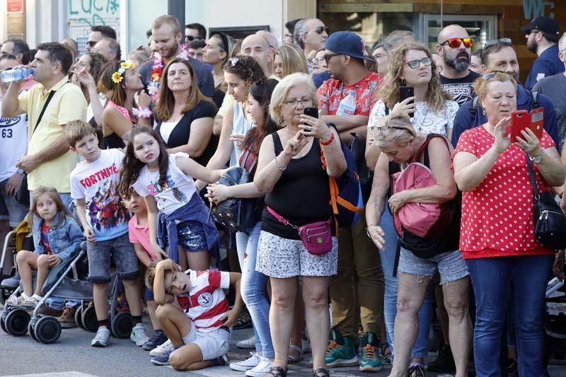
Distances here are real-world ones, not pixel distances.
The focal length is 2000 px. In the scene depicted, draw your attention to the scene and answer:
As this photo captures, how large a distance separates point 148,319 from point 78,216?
1.13m

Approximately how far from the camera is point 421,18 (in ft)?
81.6

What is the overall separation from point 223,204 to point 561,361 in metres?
2.57

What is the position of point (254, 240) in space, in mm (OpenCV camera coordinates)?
(-192, 352, 13414)

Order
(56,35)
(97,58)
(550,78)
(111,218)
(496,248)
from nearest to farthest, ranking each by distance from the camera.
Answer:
(496,248) < (550,78) < (111,218) < (97,58) < (56,35)

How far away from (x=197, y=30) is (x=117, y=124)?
6.76 meters

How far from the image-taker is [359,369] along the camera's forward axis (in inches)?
529

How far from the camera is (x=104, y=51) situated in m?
21.0

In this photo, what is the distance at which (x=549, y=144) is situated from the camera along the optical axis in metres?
11.2

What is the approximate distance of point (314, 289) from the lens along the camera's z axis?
12537 mm

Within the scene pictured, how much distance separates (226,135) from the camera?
14.8 m

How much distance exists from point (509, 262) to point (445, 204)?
2.36 ft

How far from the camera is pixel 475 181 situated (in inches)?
434

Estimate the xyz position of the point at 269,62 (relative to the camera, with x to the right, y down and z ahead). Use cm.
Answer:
(-11, -104, 1650)

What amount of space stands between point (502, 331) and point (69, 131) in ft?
16.9

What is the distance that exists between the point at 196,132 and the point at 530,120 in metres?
5.41

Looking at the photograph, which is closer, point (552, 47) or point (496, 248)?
point (496, 248)

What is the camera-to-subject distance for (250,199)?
13.4 meters

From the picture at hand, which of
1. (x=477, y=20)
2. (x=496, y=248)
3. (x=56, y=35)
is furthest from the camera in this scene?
(x=56, y=35)

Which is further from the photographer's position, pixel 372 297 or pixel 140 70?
pixel 140 70

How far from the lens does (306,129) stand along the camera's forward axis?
39.2ft

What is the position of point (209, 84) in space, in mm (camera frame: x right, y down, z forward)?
(-637, -896, 17210)

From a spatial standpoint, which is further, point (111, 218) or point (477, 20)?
point (477, 20)
